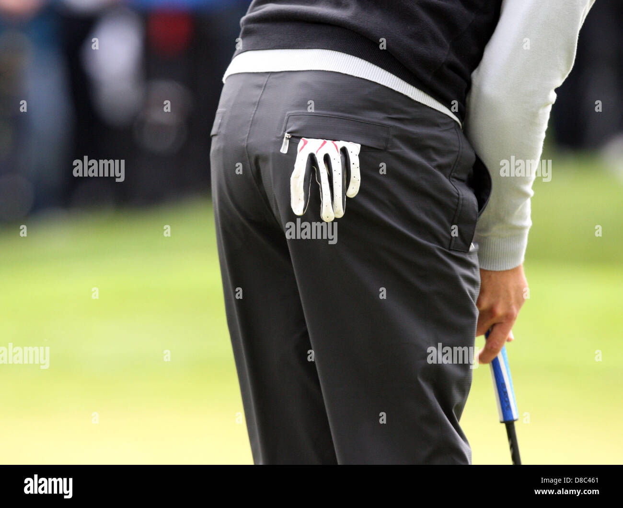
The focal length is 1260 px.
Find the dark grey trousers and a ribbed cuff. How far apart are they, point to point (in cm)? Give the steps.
Dark grey trousers: at (351, 283), depth ≈ 169.3 cm
Ribbed cuff: at (501, 251), depth ≈ 182.0 cm
Gap across the image ≈ 22.5 cm
Depth gap = 182.0 - 169.3 = 12.7 cm
Straight-line distance = sqrt(gap across the image^2 + depth gap^2) = sqrt(22.5^2 + 12.7^2) = 25.8 cm
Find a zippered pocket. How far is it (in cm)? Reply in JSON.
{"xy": [334, 130], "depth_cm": 167.9}
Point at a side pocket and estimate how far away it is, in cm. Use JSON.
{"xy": [468, 195], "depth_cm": 172.8}
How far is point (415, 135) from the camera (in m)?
1.689
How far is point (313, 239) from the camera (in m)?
1.694
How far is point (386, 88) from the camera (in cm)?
168.9
